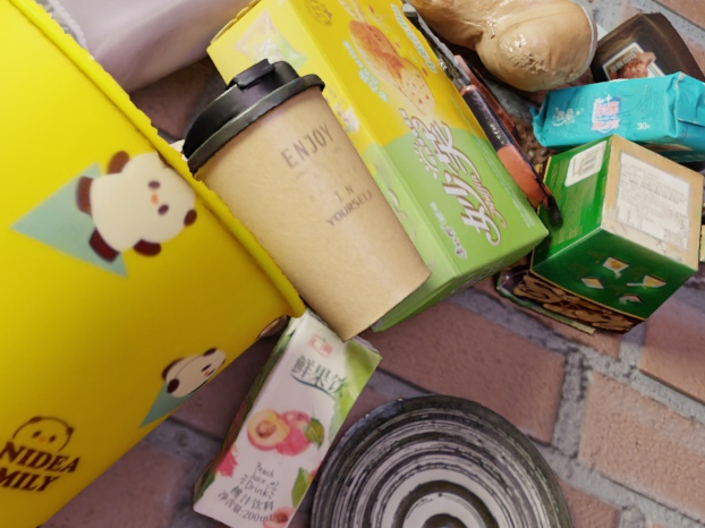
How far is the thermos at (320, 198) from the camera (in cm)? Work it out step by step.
Opposite edges: (227, 82), (411, 295)
Real size across the line of sight ≈ 15.1 cm
Apparent size = sqrt((411 - 227)^2 + (295 - 82)^2) = 281 px
Focal length ≈ 1040 px
Depth = focal length * real size / apparent size = 1040 * 15.1 / 281 = 55.9 cm
